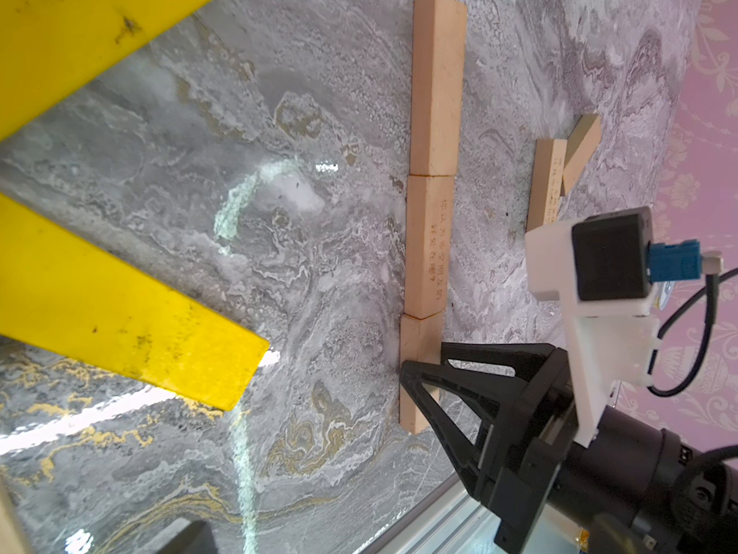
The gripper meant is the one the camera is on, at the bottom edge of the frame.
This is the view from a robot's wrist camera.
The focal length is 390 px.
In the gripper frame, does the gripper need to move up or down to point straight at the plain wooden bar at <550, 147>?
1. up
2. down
1
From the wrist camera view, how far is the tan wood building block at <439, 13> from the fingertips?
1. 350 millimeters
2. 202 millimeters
2
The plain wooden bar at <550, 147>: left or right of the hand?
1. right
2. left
1
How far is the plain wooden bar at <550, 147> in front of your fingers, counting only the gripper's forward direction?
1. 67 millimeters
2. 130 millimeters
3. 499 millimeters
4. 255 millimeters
4
